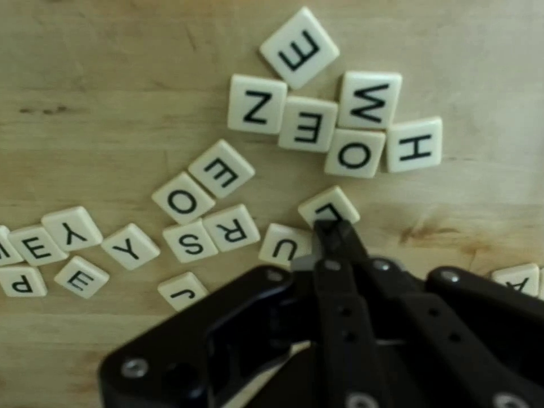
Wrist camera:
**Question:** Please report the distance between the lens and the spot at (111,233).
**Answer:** 17.7 centimeters

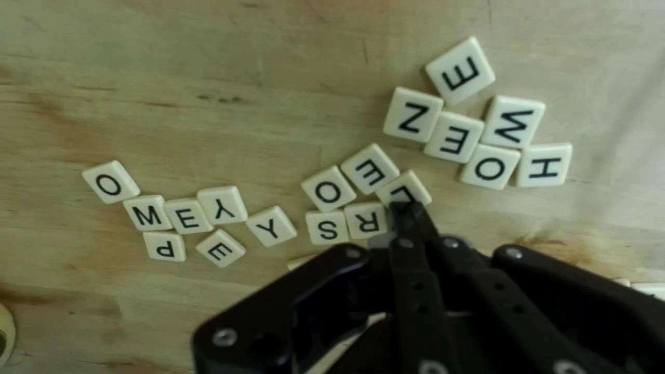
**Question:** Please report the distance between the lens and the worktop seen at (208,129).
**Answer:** 15.9 centimeters

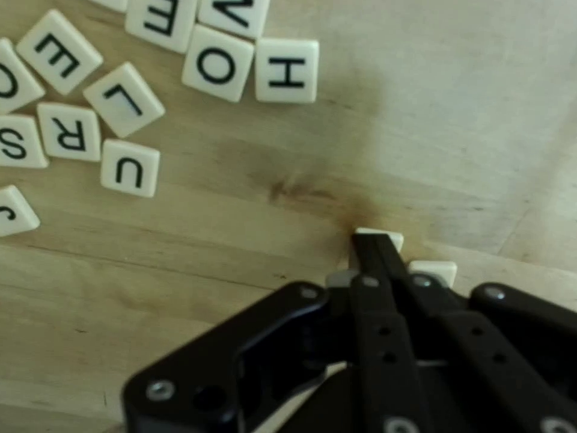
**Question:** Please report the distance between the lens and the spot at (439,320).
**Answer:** 10.2 centimeters

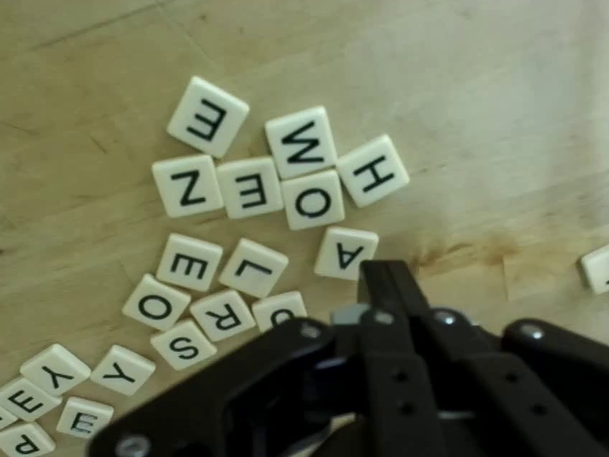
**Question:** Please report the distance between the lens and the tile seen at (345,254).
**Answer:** 18.6 centimeters

